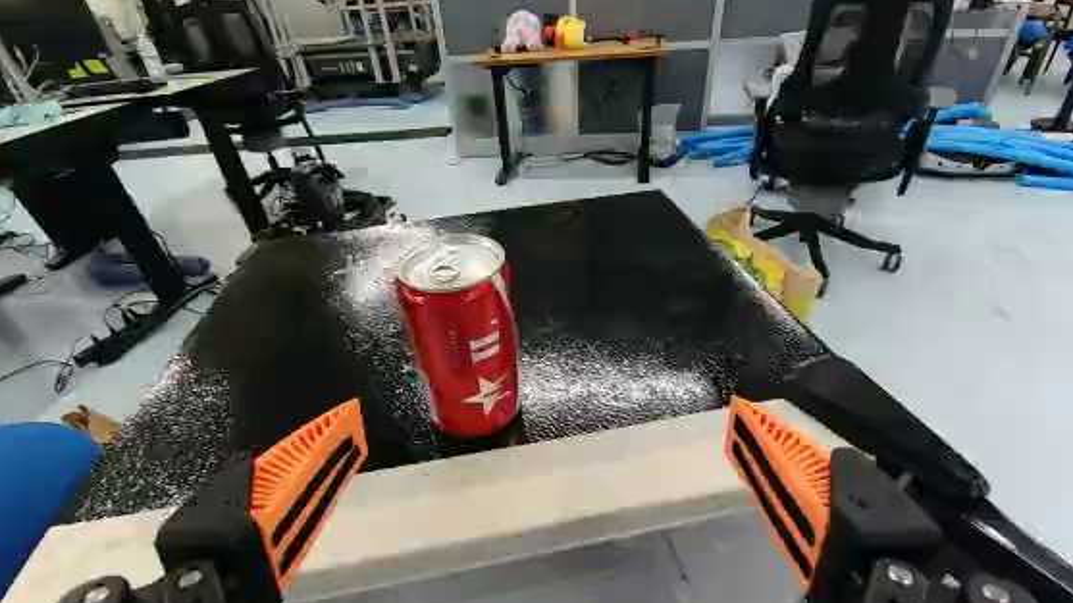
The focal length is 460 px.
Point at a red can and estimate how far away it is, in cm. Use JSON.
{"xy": [451, 286], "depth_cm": 21.2}
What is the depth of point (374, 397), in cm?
31.1
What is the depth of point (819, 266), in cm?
176.8
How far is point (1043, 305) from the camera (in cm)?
157.0
